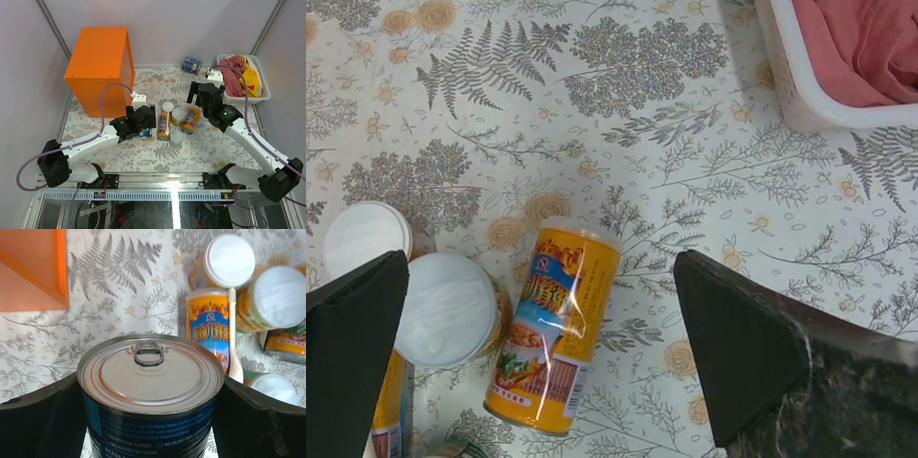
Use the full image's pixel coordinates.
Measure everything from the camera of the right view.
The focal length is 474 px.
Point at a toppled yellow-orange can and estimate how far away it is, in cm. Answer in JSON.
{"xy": [552, 329], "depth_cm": 32.2}
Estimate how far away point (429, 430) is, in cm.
37.1
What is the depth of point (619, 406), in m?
0.363
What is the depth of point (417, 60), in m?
0.464
